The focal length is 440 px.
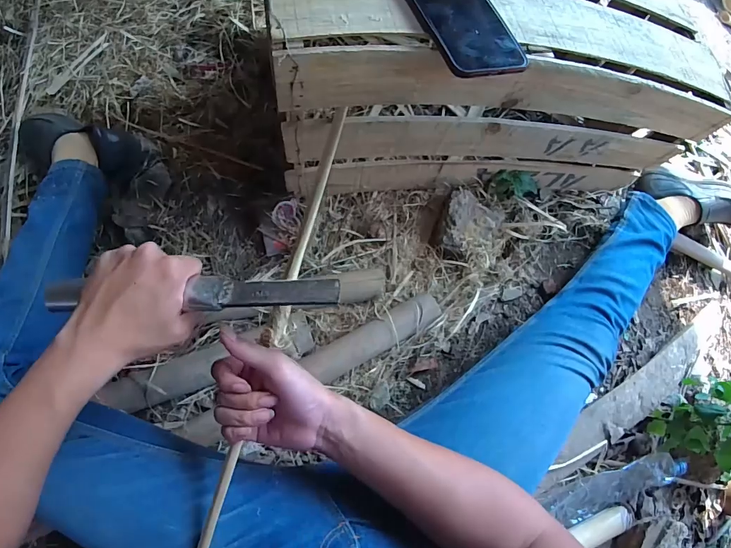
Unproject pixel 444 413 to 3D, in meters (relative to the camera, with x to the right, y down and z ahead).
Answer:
(0.088, 0.150, 0.452)

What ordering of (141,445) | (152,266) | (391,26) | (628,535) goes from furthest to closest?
(628,535), (141,445), (391,26), (152,266)

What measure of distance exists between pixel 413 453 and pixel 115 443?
29.8 cm

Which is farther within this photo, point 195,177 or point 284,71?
point 195,177

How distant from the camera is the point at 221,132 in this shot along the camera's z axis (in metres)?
0.676

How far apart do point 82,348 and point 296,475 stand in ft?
0.823

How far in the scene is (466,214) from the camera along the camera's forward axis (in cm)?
63.3

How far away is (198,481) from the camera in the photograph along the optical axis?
0.369 metres

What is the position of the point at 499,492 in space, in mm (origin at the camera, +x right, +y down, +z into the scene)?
(119, 182, 325)

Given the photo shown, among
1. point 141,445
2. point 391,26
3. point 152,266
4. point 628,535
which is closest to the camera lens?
point 152,266

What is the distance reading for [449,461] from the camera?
34.7cm

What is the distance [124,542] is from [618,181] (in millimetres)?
914

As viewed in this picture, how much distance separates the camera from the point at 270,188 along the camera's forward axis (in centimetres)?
65.1

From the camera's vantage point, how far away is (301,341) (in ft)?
1.880

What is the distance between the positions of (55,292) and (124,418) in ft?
0.511

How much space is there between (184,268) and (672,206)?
0.812 m

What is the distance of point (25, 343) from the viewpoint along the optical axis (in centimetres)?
39.2

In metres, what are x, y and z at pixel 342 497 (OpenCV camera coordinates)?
(-0.020, 0.222, 0.393)

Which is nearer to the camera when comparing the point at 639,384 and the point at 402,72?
the point at 402,72

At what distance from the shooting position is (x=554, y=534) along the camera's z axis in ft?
1.019

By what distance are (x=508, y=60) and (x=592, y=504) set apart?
658mm

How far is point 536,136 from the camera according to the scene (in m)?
0.513

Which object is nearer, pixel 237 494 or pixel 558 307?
pixel 237 494
